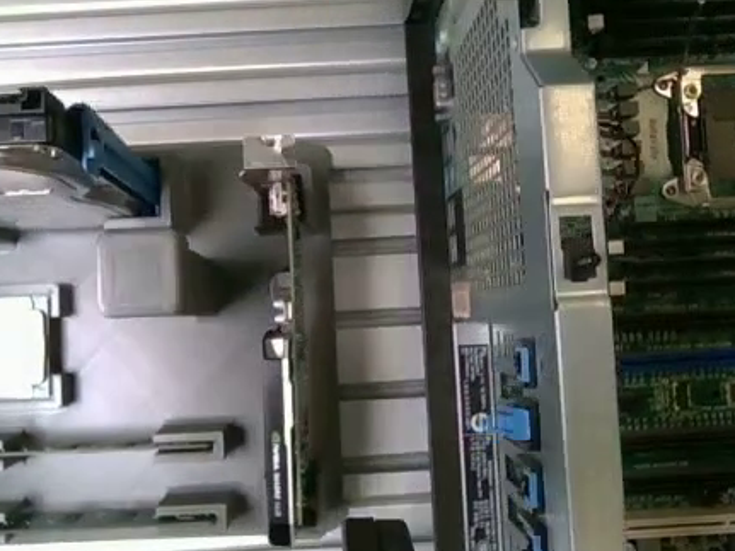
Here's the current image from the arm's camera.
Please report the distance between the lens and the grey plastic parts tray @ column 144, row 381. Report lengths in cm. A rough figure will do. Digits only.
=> 35
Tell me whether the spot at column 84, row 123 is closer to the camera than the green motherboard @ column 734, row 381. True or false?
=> True.
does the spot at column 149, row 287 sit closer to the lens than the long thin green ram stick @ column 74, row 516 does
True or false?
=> True.
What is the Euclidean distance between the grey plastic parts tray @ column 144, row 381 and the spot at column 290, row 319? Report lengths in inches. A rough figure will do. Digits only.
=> 4
